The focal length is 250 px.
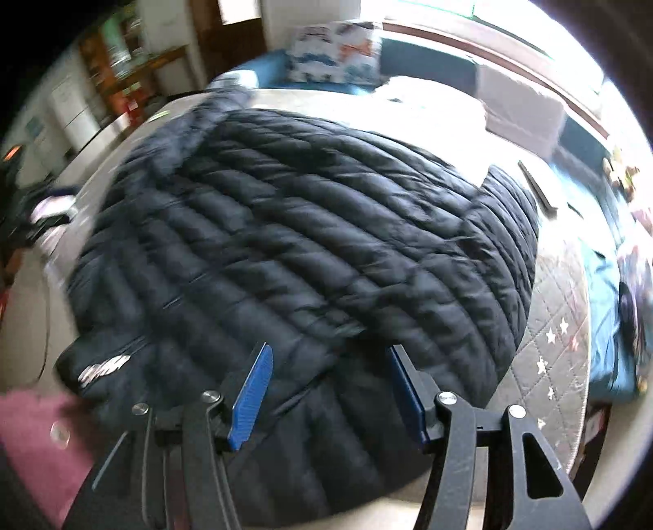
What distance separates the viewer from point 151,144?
30.3 cm

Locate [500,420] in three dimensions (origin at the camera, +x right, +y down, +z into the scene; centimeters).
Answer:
(6.1, 5.0, 6.1)

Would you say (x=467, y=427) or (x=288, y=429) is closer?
(x=467, y=427)

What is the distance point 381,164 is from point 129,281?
0.339 metres

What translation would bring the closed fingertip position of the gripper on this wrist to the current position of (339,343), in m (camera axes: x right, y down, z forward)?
(0.009, 0.014, 0.067)

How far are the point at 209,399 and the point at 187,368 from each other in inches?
6.07

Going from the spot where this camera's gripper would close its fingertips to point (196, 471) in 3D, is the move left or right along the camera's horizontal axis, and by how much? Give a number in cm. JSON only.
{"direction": "left", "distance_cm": 3.3}

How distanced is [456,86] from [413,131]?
1276 millimetres

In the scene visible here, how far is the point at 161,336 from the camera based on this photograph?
20.5 cm

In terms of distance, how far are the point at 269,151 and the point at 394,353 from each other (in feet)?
0.994

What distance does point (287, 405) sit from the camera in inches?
7.09

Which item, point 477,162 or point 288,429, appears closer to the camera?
point 288,429

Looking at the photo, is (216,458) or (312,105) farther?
(312,105)

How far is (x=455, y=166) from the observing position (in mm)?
374

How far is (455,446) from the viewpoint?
0.051 metres

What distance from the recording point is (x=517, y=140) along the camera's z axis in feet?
3.380

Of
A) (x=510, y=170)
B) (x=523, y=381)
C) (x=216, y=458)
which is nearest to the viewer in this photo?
(x=216, y=458)

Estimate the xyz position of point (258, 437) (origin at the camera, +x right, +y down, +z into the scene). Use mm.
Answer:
(-56, 127, 167)

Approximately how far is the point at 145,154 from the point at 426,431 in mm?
476

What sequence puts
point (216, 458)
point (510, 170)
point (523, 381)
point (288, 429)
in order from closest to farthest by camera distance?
point (216, 458) < point (288, 429) < point (523, 381) < point (510, 170)

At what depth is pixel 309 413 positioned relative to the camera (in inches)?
6.98

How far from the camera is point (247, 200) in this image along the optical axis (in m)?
0.274

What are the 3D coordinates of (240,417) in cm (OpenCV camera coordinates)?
(-2.9, 4.6, 7.1)

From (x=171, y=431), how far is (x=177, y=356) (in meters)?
0.166

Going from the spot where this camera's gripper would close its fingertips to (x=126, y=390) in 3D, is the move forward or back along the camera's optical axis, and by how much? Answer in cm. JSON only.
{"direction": "forward", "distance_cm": 4.5}

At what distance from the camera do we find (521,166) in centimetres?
38.3

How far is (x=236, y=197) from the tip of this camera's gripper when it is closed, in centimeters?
23.0
